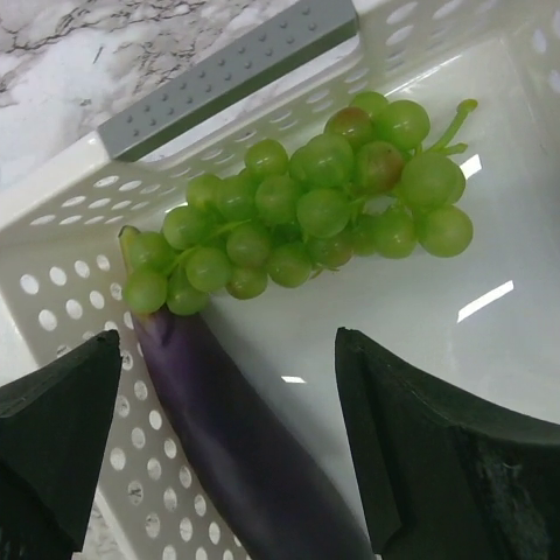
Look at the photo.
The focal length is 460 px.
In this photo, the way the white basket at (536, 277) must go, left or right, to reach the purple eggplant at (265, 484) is left.
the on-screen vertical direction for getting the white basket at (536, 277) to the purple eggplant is down
